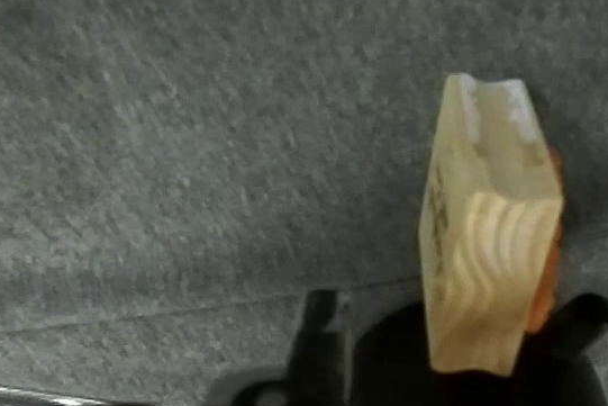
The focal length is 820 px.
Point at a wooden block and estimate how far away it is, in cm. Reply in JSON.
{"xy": [492, 187], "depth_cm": 15.4}
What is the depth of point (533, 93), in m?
0.201
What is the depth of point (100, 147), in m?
0.206
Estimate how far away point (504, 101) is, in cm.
18.3
